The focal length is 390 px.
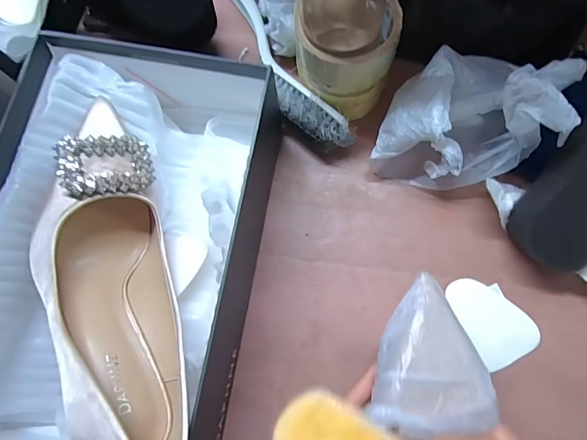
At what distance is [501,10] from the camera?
1.419ft

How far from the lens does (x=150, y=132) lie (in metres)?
0.32

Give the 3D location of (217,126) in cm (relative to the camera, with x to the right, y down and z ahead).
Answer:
(-6.4, -8.0, 35.0)

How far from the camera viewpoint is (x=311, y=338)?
1.085ft

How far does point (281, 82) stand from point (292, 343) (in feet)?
0.75

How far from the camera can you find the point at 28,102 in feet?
1.03

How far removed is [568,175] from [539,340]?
0.14 meters

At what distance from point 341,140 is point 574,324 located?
0.26 metres

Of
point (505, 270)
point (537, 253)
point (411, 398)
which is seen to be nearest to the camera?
point (411, 398)

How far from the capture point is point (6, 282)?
0.978ft

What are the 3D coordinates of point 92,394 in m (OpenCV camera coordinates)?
(-0.110, 0.096, 0.228)

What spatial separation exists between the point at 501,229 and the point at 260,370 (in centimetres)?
24.2

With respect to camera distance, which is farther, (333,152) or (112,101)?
(333,152)

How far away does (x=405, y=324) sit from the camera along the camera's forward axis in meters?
0.25

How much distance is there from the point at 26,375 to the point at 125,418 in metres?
0.12

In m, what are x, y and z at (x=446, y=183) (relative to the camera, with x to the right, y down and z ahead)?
(0.141, -0.033, 0.348)

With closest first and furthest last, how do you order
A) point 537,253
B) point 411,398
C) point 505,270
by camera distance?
1. point 411,398
2. point 537,253
3. point 505,270

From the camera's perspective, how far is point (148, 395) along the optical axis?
26.8 centimetres

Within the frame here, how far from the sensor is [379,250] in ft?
1.13

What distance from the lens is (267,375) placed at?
323 millimetres

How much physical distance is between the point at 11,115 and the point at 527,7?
50.0 cm

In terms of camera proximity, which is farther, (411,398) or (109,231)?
(109,231)

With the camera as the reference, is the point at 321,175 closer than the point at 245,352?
No
